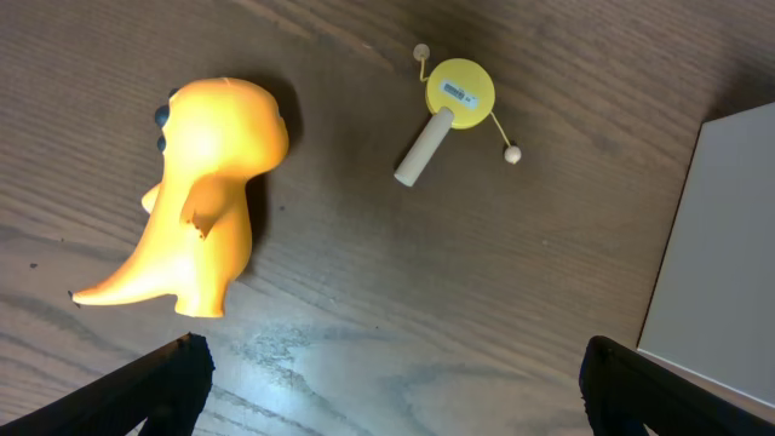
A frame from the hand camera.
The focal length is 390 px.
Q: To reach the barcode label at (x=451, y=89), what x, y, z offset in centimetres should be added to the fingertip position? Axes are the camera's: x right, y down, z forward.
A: (4.3, -12.5, 18.1)
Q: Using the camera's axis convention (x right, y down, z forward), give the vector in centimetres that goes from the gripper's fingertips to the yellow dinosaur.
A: (-9.0, -7.7, 11.9)
